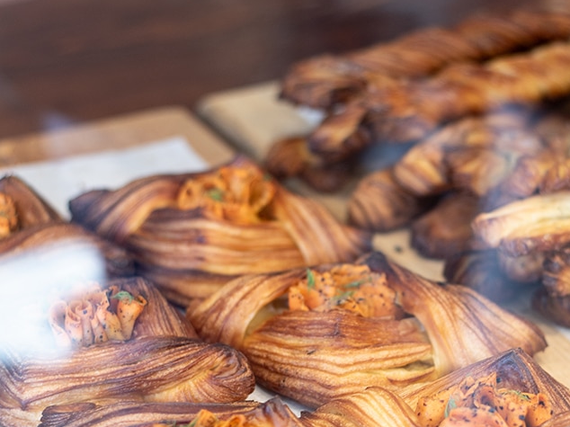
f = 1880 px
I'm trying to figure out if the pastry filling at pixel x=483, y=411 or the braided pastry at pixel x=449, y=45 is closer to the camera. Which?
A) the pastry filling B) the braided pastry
A) the pastry filling
